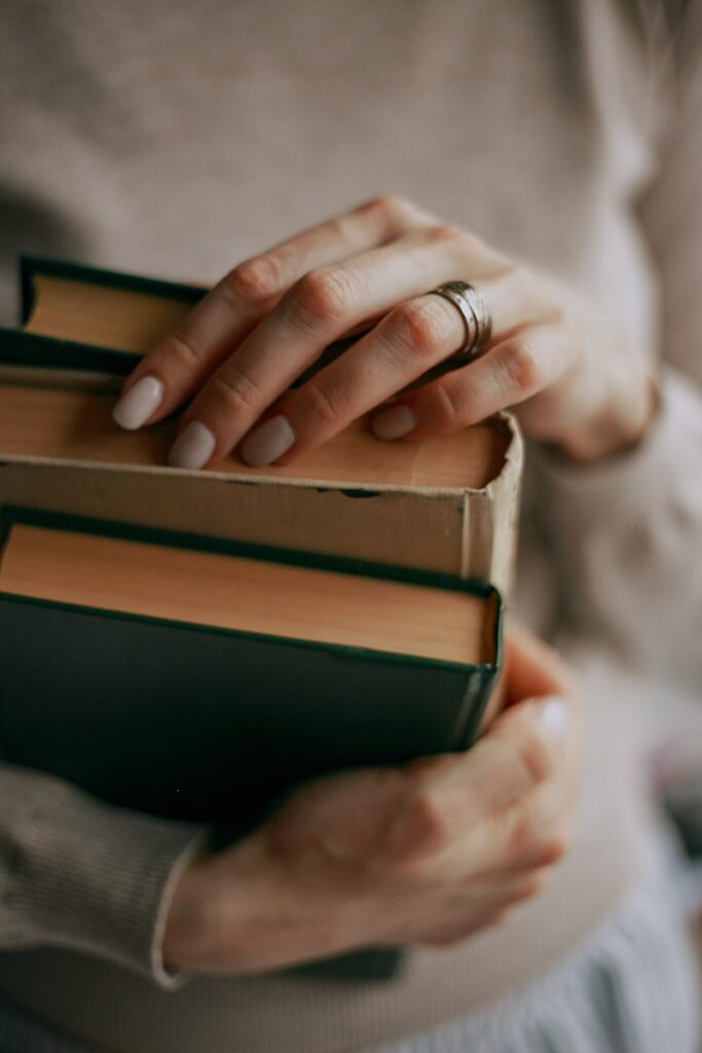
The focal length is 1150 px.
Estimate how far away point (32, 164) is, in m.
0.371
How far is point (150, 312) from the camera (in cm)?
31.2
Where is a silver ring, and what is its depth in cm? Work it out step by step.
Location: (469, 316)
Endpoints: (456, 281), (480, 352)
Size in pixels = √((480 − 456)² + (352 − 281)²) = 75 px
True size ≈ 2.0 cm
Depth = focal length × true size ÷ size in pixels = 1150 × 2.0 ÷ 75 = 30.7 cm
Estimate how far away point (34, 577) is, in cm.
29.2
